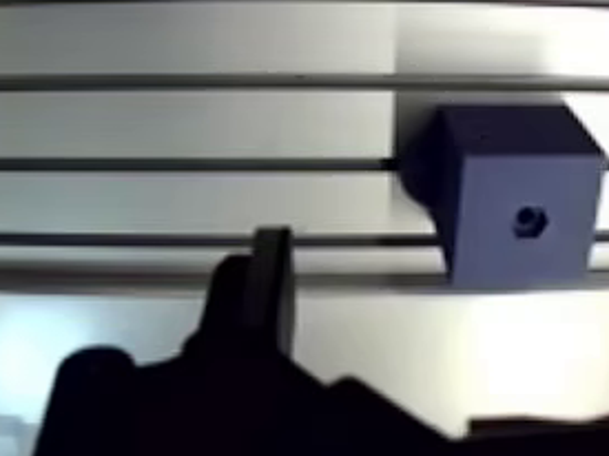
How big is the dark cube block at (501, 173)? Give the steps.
True span ≈ 9.9 cm
Edge pixels: (501, 105), (501, 288)
Span in the image = 288 − 105 = 183 px
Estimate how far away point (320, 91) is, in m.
0.465
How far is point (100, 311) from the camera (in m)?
0.500
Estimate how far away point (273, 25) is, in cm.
44.8
